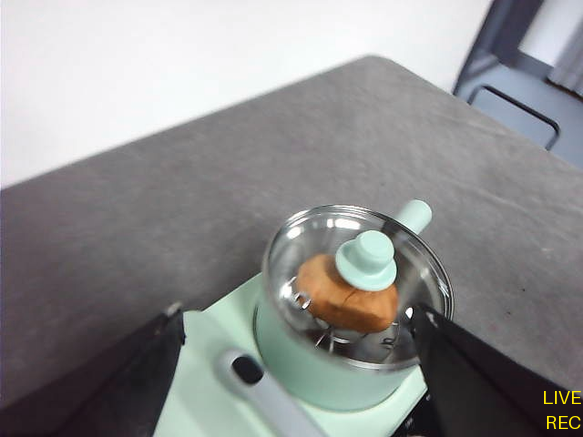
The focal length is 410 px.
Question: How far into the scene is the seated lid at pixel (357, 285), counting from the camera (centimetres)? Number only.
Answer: 31.3

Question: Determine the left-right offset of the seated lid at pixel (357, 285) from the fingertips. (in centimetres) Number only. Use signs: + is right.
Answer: 4.4

